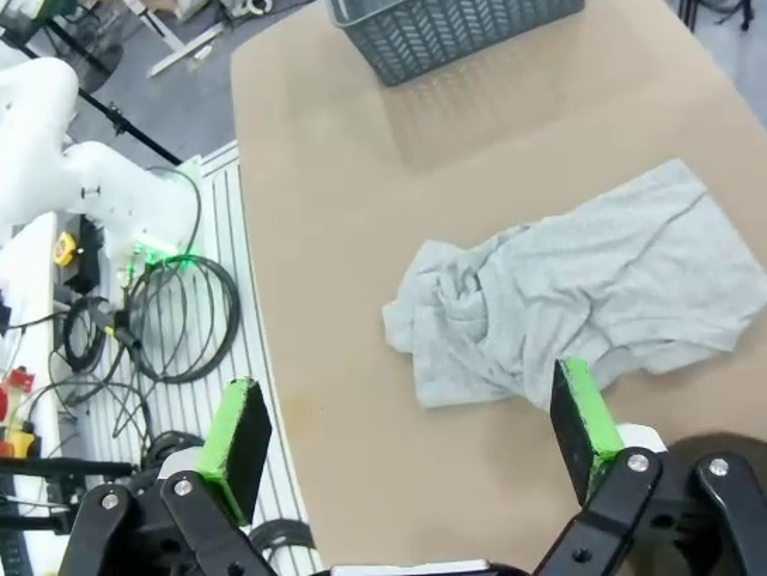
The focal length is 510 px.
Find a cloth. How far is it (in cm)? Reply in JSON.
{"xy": [643, 279], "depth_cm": 42.5}
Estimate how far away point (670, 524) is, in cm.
8.6
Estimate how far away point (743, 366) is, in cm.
39.2
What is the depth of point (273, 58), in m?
0.720
